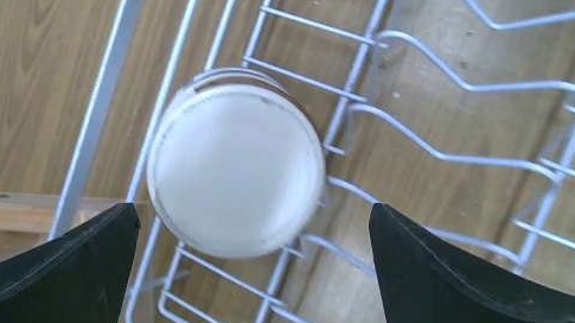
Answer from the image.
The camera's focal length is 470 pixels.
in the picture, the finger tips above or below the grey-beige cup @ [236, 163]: below
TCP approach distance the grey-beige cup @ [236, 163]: 0.02 m
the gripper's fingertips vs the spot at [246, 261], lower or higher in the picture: higher
